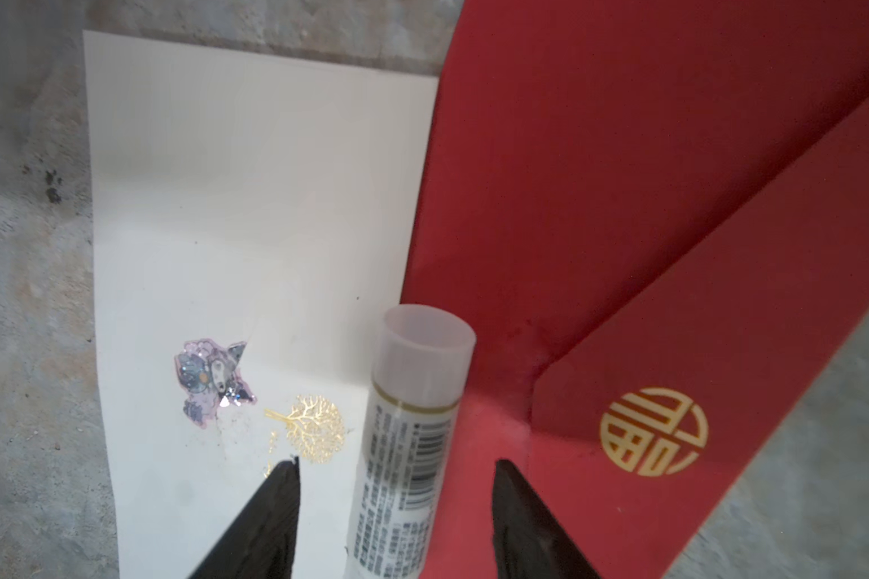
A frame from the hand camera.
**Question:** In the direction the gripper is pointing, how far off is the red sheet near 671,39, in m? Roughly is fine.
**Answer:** ~0.03 m

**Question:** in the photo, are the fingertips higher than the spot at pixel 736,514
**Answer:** yes

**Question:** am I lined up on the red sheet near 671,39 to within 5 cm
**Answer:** no

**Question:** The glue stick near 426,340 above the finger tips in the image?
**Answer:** yes

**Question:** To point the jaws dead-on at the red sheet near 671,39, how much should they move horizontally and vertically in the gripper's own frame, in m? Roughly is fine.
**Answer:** 0.06 m right, 0.09 m up

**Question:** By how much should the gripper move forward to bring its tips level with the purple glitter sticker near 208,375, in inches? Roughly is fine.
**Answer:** ~2 in

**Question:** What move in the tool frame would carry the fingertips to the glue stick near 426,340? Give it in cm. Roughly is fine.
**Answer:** 1 cm right, 3 cm up, 1 cm forward

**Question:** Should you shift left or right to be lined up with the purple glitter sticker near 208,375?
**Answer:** left

